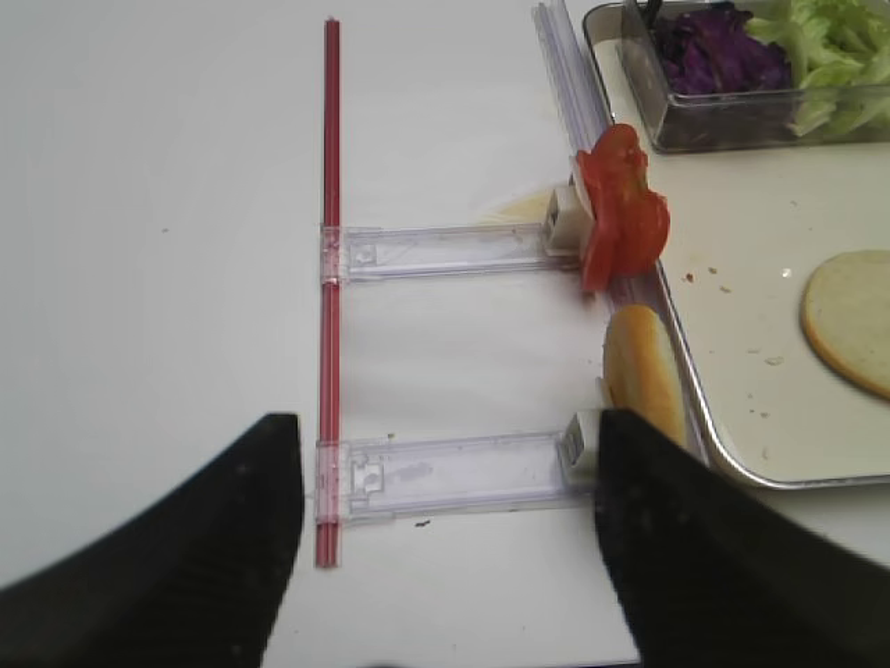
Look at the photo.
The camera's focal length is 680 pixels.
Left or right: which way does the red strip seen at x=328, y=397 travel to reach the tray seen at x=758, y=216 in this shot?
right

Down or up in the picture: which way must the tray seen at x=758, y=216 go to end up at the red strip seen at x=328, y=397?
down

